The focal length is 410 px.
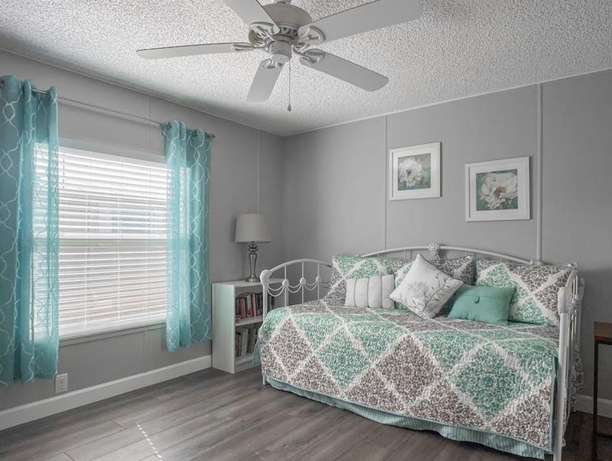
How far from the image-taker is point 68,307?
2.81 meters

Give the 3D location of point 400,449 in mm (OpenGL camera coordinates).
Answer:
(528, -1226, -2277)

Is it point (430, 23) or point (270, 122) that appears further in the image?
point (270, 122)

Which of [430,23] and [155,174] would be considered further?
[155,174]

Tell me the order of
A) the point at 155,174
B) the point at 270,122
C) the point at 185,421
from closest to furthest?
the point at 185,421
the point at 155,174
the point at 270,122

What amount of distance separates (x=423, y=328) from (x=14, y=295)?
2509 millimetres

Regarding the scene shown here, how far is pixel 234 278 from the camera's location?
4019mm

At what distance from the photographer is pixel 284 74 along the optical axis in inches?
116

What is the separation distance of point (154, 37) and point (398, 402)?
8.55 ft

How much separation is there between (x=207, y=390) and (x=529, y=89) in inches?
132

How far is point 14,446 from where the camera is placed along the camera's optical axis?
2.26 m

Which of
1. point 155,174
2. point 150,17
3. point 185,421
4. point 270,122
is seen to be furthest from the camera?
point 270,122

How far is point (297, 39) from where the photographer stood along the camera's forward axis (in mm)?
1867

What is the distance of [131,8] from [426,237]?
8.90ft

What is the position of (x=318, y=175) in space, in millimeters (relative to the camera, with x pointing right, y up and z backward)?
(126, 575, -4348)

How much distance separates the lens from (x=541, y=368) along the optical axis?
6.79 ft

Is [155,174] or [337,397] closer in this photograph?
[337,397]

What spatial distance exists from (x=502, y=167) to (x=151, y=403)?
3158mm

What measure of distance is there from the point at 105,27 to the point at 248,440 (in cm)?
247

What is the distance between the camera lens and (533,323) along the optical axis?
2.72 meters

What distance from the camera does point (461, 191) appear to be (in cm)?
343

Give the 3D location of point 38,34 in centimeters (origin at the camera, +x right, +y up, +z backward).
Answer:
(-153, 112, -236)

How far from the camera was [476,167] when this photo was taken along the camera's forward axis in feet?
11.0
